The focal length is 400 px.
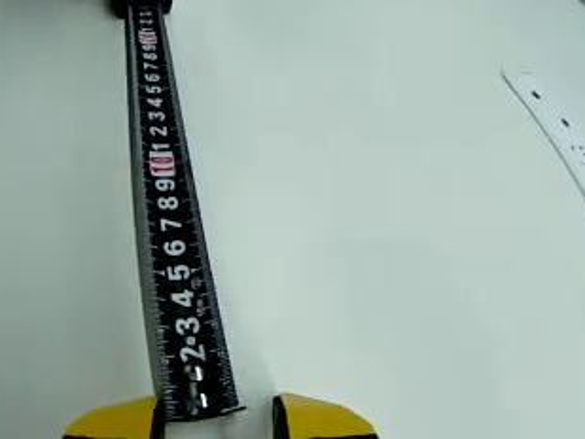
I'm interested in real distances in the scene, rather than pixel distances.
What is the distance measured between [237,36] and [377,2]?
0.479 ft

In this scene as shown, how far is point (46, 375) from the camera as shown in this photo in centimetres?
11.8

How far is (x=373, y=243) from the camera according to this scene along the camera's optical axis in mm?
177

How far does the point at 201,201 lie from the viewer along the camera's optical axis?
16.9 cm

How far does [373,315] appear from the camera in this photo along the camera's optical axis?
0.522 ft

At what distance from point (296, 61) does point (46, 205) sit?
164 mm

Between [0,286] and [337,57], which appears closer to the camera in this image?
[0,286]

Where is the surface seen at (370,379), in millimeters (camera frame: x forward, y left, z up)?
(145, -32, -61)

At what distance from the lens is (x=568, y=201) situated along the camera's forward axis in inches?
9.02

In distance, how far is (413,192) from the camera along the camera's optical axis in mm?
197

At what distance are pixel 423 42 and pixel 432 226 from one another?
171 millimetres

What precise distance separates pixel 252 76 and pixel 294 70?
0.088 ft

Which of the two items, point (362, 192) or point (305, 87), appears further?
point (305, 87)

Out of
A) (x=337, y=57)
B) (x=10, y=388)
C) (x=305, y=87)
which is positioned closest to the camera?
(x=10, y=388)

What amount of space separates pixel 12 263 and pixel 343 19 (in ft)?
0.877

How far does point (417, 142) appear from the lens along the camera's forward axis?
0.217m

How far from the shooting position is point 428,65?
0.868 ft

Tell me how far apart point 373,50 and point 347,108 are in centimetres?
7.3

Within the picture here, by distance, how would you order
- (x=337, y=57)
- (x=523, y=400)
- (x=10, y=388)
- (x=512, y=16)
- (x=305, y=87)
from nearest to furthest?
(x=10, y=388) < (x=523, y=400) < (x=305, y=87) < (x=337, y=57) < (x=512, y=16)

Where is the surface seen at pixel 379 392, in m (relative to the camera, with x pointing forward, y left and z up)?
(0.143, -0.036, -0.066)

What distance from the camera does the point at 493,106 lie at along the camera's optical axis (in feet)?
0.848

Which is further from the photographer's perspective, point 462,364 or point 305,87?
point 305,87

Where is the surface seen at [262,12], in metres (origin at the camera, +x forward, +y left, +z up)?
(0.257, 0.017, 0.147)
